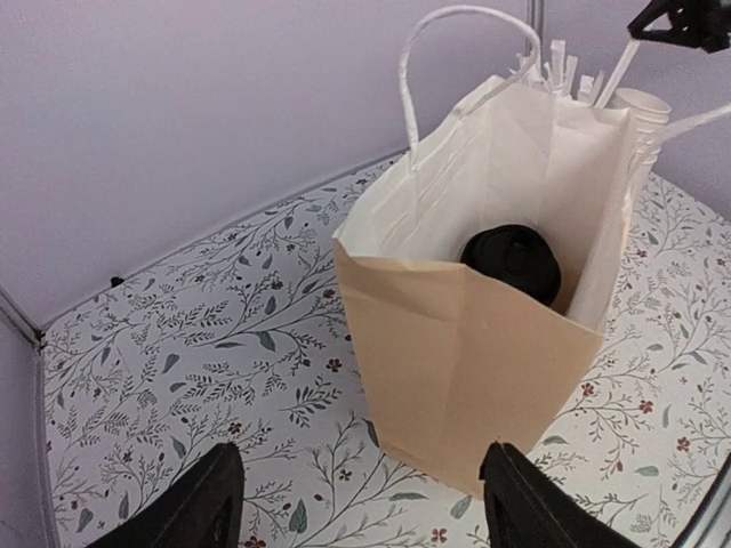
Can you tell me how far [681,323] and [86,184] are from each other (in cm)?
84.0

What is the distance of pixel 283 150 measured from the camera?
618 mm

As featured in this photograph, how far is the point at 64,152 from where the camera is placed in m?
0.418

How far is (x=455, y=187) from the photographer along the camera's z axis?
0.261 meters

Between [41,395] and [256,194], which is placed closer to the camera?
[41,395]

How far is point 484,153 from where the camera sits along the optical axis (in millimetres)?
294

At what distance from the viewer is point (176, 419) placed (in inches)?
14.97

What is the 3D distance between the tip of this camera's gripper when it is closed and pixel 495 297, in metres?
0.070

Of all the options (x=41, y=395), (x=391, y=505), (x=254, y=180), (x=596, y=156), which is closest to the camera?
(x=596, y=156)

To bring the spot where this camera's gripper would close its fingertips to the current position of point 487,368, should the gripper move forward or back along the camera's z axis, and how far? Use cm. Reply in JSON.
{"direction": "forward", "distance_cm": 6.1}

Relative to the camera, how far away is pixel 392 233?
19.7 cm

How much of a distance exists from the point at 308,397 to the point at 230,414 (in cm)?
8.9

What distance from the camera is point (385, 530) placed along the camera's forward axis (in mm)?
287

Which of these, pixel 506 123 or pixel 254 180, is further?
pixel 254 180

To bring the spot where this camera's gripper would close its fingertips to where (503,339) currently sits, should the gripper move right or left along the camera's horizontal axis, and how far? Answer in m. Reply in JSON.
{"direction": "right", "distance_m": 0.052}

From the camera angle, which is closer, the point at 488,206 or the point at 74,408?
the point at 488,206

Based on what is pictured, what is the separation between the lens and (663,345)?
1.201 ft

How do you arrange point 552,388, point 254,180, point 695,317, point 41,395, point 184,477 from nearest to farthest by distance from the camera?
point 184,477, point 552,388, point 695,317, point 41,395, point 254,180

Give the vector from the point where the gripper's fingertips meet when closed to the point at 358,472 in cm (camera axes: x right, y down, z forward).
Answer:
(-0.4, 13.7, 23.5)

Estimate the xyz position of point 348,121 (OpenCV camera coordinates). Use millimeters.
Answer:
(-23, -257, 650)

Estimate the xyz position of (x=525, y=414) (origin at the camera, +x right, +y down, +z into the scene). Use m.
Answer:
(0.075, 0.067, 0.159)

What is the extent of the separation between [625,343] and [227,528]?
45.4 centimetres

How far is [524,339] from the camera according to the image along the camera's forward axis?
0.129 meters

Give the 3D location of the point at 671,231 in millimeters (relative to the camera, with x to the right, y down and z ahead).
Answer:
(503, -61, 495)

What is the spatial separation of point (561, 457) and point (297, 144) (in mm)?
583

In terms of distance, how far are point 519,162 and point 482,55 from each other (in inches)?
22.40

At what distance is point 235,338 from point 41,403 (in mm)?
322
